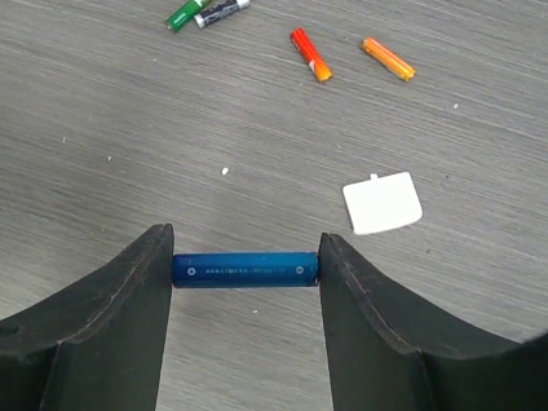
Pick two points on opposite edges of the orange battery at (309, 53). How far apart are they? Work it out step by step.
True size ~ 4.2 cm
Edge pixels: (295, 30), (326, 79)
Apparent size = sqrt((326 - 295)**2 + (79 - 30)**2) = 58 px
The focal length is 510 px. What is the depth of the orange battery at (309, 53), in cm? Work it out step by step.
Depth = focal length * true size / apparent size = 510 * 4.2 / 58 = 36.9 cm
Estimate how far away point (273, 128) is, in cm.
35.5
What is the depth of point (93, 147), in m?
0.350
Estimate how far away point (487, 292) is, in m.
0.339
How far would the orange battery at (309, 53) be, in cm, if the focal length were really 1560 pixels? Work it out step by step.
Depth = focal length * true size / apparent size = 1560 * 4.2 / 58 = 113.0 cm
